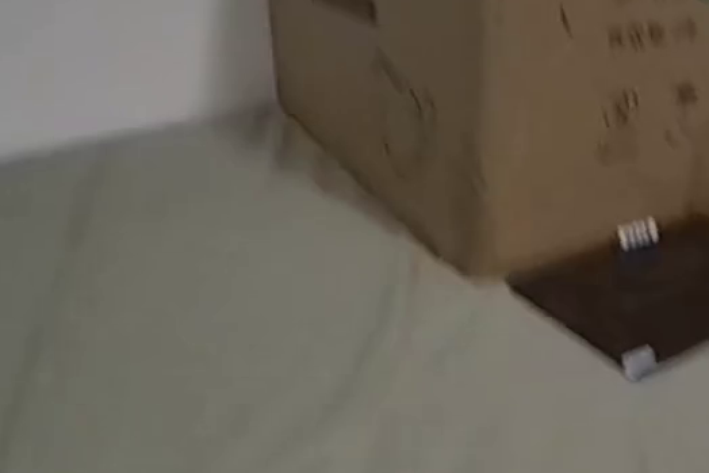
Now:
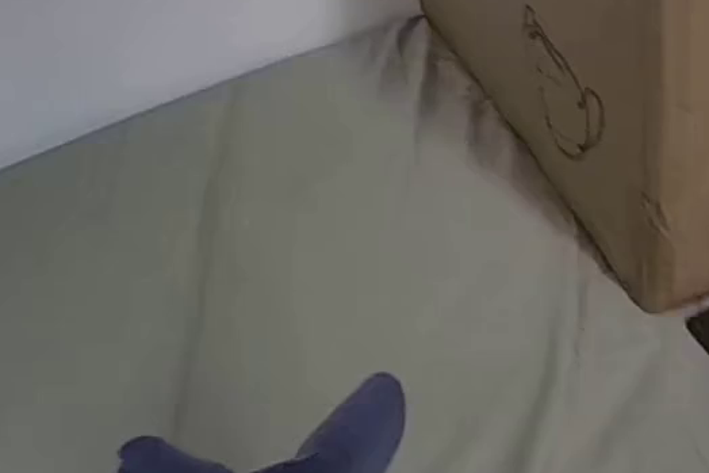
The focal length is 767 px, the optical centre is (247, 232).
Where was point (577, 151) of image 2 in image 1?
[409, 163]
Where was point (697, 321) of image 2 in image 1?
[516, 281]
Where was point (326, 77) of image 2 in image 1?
[191, 141]
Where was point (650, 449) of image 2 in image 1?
[478, 365]
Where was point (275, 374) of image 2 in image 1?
[129, 319]
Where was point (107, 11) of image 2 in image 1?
[6, 57]
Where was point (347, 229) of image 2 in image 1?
[202, 231]
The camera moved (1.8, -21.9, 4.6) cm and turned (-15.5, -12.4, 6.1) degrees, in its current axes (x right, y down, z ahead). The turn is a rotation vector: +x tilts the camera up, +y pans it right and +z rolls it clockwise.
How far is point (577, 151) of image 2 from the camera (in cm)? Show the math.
Same point in image 1: (409, 163)
Lens distortion: too large to triangulate
Depth by eye ~ 61.5 cm
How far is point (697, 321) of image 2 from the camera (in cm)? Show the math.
Same point in image 1: (516, 281)
Lens distortion: too large to triangulate
Depth by eye ~ 52.4 cm
